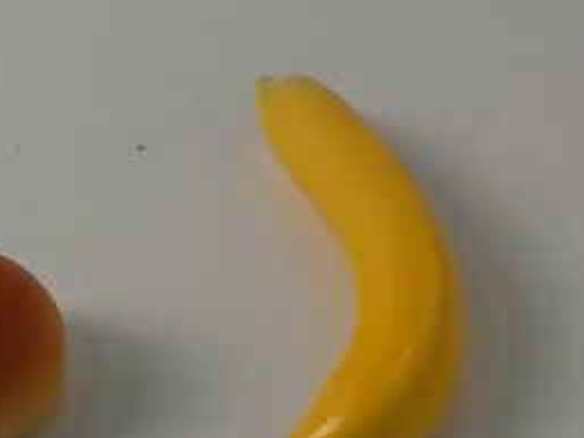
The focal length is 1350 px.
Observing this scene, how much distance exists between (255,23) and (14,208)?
0.146 meters

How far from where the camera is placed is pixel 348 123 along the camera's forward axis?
51.6 cm

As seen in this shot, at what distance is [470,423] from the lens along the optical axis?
0.449 m

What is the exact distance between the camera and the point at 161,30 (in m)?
0.607

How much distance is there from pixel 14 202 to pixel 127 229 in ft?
0.158

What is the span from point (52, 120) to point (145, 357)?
0.448 ft

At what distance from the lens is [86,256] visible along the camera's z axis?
51.0cm

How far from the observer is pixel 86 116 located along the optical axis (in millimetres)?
568

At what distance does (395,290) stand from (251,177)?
111 millimetres

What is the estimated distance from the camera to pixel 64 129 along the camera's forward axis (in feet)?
1.842

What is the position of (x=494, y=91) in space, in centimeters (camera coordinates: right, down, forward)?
(8.4, -5.3, 56.9)

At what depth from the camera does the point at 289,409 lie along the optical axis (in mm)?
455

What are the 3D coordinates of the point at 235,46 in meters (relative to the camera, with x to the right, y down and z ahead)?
(-0.025, -0.075, 0.597)

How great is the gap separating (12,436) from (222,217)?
0.414ft

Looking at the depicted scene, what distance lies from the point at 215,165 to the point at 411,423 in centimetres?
16.2

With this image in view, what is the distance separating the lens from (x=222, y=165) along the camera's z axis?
21.36 inches

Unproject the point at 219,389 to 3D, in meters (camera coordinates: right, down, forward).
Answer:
(-0.025, 0.058, 0.462)

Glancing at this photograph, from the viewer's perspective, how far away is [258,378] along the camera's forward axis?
46.5cm
